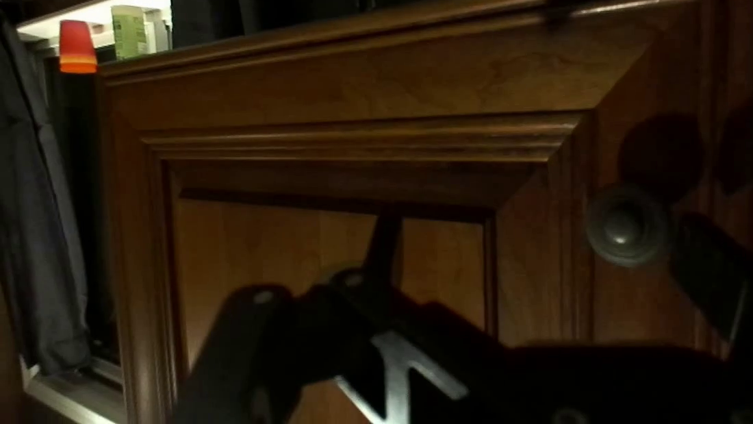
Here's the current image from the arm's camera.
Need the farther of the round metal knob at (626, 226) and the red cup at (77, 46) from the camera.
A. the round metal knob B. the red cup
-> B.
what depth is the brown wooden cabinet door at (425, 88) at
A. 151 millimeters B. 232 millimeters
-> B.
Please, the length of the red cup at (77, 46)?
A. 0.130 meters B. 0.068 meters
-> A.
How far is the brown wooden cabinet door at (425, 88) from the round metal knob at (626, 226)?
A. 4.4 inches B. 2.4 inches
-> A.
